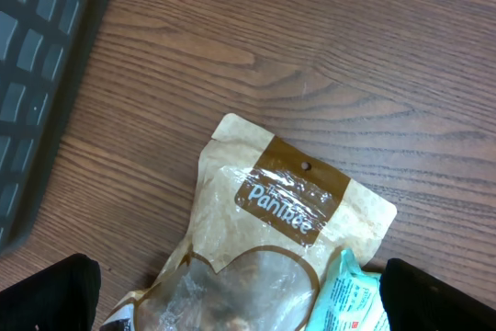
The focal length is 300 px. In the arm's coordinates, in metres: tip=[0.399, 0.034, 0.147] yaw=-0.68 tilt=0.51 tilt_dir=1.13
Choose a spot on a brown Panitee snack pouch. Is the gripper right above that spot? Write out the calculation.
Brown Panitee snack pouch: pixel (282, 211)
Where the gripper would land: (257, 218)
Gap right in the picture: about 0.018 m
Gap up in the picture: about 0.005 m
Picture right, in the arm's axes = (cos(yaw), sin(yaw)) = (cos(-0.68), sin(-0.68)) = (0.778, -0.629)
Picture up, in the arm's axes = (-sin(yaw), cos(yaw)) = (0.629, 0.778)
Move = gap right * picture right + gap up * picture up = 0.018 * (0.778, -0.629) + 0.005 * (0.629, 0.778) = (0.017, -0.007) m
New position = tip + move = (0.399, 0.034) + (0.017, -0.007) = (0.416, 0.027) m
Length of the move = sqrt(0.017^2 + (-0.007)^2) = 0.018 m
Lined up (within 0.02 m)? 0.018 < 0.02, so yes
